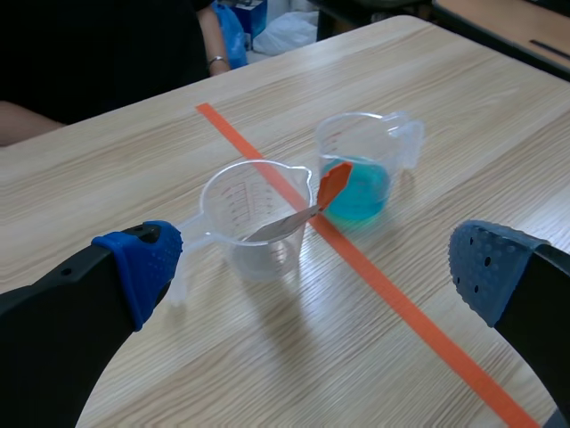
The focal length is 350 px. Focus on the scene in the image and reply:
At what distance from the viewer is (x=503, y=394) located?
0.280 metres

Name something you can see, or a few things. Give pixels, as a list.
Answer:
- spoon cup (255, 223)

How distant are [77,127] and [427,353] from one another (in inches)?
20.78

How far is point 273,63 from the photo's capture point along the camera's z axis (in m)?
0.621

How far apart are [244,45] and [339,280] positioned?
6.114 ft

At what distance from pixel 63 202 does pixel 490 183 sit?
0.516m

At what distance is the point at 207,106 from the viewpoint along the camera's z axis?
532 millimetres

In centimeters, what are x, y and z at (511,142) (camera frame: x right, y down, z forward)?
(31.3, -11.1, 48.5)

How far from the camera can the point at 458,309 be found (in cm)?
32.6

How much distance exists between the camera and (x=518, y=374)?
290 millimetres

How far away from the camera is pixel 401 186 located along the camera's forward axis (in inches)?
16.85

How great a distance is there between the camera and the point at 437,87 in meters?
0.574

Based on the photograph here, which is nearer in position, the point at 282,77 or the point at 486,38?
the point at 282,77

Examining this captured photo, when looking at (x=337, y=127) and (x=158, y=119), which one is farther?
(x=158, y=119)

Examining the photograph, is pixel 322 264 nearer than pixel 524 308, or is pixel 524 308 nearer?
pixel 524 308

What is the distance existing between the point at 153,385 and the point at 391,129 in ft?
1.094

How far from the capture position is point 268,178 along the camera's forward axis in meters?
0.336

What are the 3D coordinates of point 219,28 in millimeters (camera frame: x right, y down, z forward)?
(-165, -462, 834)
